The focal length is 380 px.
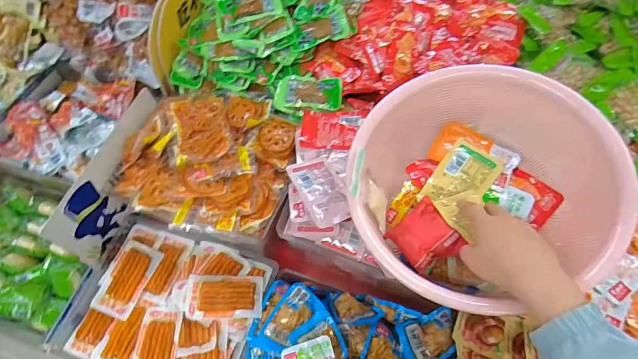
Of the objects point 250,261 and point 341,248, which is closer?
point 341,248

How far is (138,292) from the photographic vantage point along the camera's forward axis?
0.64 m

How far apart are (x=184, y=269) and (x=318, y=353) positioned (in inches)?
10.95

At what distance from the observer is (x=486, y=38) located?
623 mm

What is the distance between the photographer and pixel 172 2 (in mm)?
673

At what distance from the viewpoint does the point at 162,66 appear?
693 mm

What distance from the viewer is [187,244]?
0.70 metres

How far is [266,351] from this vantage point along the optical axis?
1.894ft

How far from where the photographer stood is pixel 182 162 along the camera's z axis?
0.61m

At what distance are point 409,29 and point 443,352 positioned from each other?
511 millimetres

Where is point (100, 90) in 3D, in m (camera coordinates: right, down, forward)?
(-0.433, -0.177, 0.760)

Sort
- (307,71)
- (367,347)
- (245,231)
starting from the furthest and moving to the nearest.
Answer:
(307,71) → (245,231) → (367,347)

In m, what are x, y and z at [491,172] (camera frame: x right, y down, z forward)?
(0.243, -0.010, 0.538)

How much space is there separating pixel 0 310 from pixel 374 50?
77.0cm

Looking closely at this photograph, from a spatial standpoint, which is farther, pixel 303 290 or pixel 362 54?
pixel 362 54

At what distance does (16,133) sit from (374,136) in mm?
703

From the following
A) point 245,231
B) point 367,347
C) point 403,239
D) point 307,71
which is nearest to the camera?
point 403,239

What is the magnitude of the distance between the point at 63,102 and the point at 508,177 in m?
0.83

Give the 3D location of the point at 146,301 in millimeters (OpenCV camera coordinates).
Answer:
(-289, 204, 640)

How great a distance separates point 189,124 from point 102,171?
0.16 metres

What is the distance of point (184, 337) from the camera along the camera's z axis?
60.0 centimetres

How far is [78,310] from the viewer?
649 millimetres

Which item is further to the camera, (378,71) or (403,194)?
(378,71)
